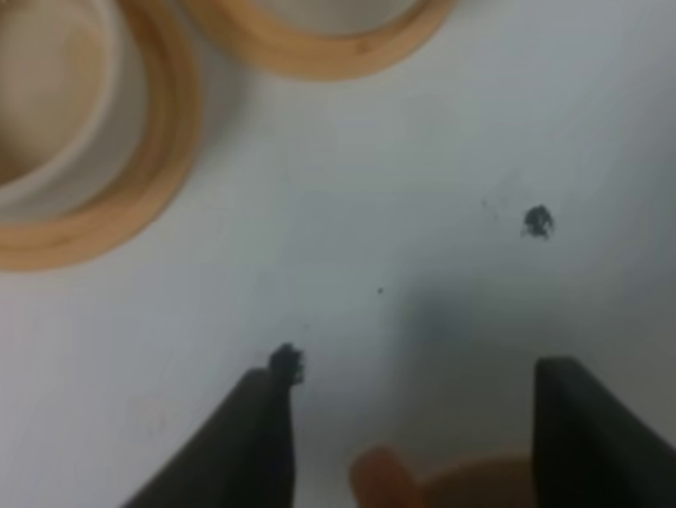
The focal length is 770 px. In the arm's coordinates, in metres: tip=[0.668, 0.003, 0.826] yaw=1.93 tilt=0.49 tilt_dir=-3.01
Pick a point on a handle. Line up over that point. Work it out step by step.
Handle: pixel (384, 484)
Going straight down, the gripper lands at: (346, 350)
Offset right in the image ≈ 0.009 m
Offset up in the image ≈ -0.030 m
Image right, in the arm's axes = (cos(yaw), sin(yaw)) = (cos(1.93), sin(1.93)) = (-0.352, 0.936)
Image up, in the arm's axes = (-sin(yaw), cos(yaw)) = (-0.936, -0.352)
Move = offset right × image right + offset up × image up = 0.009 × (-0.352, 0.936) + (-0.030) × (-0.936, -0.352) = (0.025, 0.019) m
Goal = tip + move = (0.668, 0.003) + (0.025, 0.019) = (0.693, 0.022) m
Distance to move = √(0.025² + 0.019²) = 0.031 m
Already lined up (within 0.02 m)? 0.031 ≥ 0.02, so no
